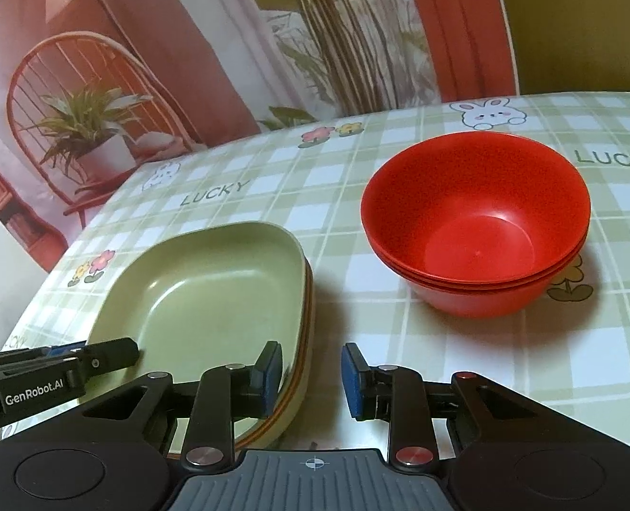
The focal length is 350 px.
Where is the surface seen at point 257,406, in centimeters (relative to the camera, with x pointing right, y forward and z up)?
(-1.6, 9.0, -4.2)

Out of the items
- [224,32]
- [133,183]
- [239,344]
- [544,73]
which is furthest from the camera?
[133,183]

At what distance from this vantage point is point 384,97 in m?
0.46

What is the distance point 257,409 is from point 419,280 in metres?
0.09

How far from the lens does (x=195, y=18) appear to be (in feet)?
1.31

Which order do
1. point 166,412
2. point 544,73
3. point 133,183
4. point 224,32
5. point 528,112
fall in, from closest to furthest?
1. point 166,412
2. point 528,112
3. point 544,73
4. point 224,32
5. point 133,183

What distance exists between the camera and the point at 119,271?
1.184 ft

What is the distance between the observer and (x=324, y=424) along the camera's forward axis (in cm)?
16.7

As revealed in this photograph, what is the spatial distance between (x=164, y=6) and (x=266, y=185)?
32.8 centimetres

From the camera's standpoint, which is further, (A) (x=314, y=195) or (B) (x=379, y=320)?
(A) (x=314, y=195)

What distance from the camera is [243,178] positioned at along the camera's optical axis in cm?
39.7

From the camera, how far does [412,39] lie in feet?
1.23

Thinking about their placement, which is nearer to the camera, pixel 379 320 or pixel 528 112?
pixel 379 320

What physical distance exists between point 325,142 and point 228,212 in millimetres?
138

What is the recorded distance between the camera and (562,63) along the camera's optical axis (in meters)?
0.34

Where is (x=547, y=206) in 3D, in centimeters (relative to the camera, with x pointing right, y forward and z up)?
(13.3, 16.9, 2.9)

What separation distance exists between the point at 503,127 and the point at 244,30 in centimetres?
35.6

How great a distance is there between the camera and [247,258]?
0.734 ft

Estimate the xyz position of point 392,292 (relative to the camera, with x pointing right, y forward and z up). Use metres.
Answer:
(0.048, 0.213, -0.023)

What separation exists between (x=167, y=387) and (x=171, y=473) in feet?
0.11

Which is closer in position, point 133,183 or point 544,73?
point 544,73

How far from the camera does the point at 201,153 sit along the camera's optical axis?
0.53m

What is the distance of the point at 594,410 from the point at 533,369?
41 mm
